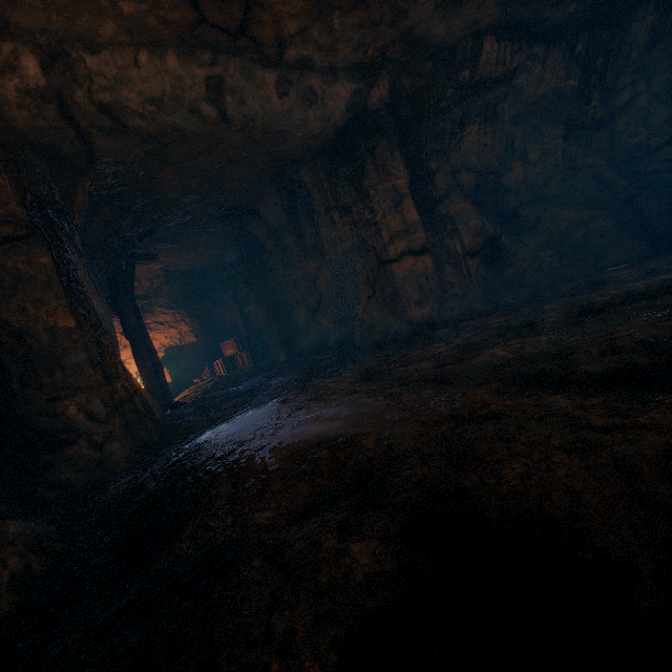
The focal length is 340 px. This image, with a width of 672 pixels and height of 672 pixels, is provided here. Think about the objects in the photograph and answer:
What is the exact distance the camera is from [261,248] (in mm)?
11547

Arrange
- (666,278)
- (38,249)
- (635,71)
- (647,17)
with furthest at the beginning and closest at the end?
(635,71)
(647,17)
(666,278)
(38,249)

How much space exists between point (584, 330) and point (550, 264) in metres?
5.17

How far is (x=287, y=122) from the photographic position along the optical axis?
6.09 meters

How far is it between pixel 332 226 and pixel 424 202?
2.28m

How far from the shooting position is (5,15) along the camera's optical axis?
364cm

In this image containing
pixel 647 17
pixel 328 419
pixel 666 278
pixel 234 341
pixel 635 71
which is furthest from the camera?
pixel 234 341

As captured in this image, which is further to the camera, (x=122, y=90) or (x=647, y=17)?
(x=647, y=17)

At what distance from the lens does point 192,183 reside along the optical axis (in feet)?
22.8

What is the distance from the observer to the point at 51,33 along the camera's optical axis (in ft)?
13.0

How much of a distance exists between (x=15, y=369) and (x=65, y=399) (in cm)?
58

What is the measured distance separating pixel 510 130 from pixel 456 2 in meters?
3.78

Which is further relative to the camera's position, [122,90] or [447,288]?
[447,288]

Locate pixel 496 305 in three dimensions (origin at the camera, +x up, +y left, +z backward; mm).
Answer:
(640, -3308, -6941)

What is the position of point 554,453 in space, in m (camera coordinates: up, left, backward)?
(-0.54, -1.01, -1.56)

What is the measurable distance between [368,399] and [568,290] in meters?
5.64

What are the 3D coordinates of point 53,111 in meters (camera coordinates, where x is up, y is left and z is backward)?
(2.85, 3.59, -4.27)

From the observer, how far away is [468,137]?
25.8ft

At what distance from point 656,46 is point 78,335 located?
12.7 metres

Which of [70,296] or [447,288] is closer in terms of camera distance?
[70,296]

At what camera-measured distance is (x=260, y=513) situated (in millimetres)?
1956

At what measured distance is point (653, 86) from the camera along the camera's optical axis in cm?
807

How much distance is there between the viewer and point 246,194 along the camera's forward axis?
27.0 ft
